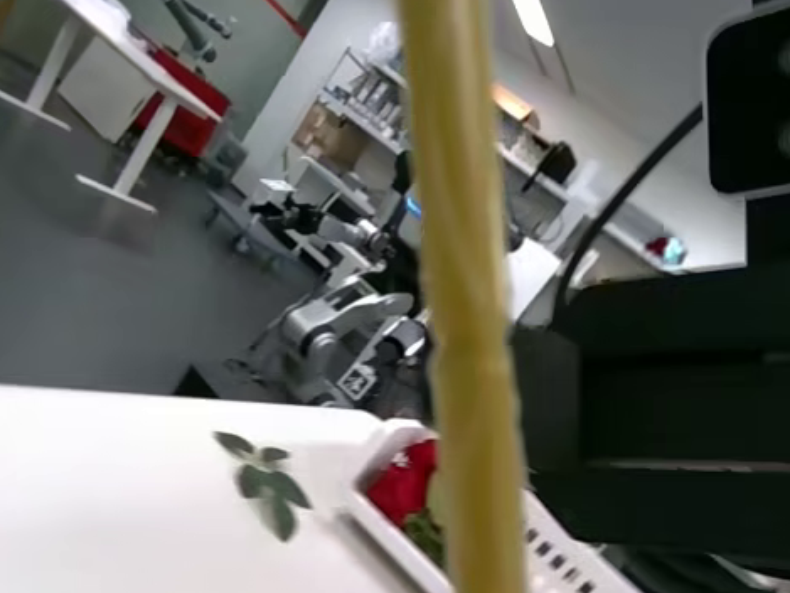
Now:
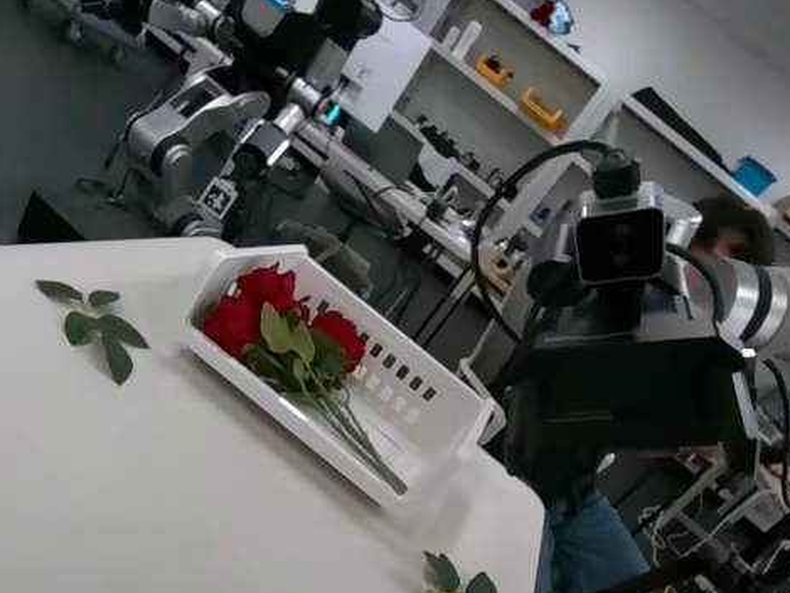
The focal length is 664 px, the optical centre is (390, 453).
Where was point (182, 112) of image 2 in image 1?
[334, 306]
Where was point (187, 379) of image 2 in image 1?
[346, 545]
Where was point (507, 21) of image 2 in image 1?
[620, 251]
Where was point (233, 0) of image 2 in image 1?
[390, 221]
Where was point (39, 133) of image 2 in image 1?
[200, 320]
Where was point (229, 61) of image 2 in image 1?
[382, 267]
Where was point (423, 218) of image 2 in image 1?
hidden
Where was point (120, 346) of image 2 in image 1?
[286, 504]
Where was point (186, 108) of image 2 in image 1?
[337, 303]
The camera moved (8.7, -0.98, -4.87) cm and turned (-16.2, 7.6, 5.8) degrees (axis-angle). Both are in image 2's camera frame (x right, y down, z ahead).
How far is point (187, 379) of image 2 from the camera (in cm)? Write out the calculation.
Match in image 1: (346, 545)
Lens distortion: small
With the camera's turn undone = (346, 545) rotated by (16.2, -7.6, -5.8) degrees = (256, 365)
Shift in x = 256 - 187 = 69 px
Pixels from centre = 256 - 390 = -134 px
Depth = (focal length * move right - pixels from centre * move ahead) / shift = (664 * 8.7 - (-134) * (-4.87)) / 69 = (5776.8 - 652.58) / 69 = 5124.22 / 69 = 74.3 cm
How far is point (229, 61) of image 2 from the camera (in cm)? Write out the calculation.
Match in image 1: (382, 267)
Lens distortion: small
With the camera's turn undone = (382, 267) rotated by (16.2, -7.6, -5.8) degrees = (253, 43)
Shift in x = 253 - 229 = 24 px
Pixels from centre = 253 - 390 = -137 px
Depth = (focal length * move right - pixels from centre * move ahead) / shift = (664 * 8.7 - (-137) * (-4.87)) / 24 = (5776.8 - 667.19) / 24 = 5109.61 / 24 = 212.9 cm
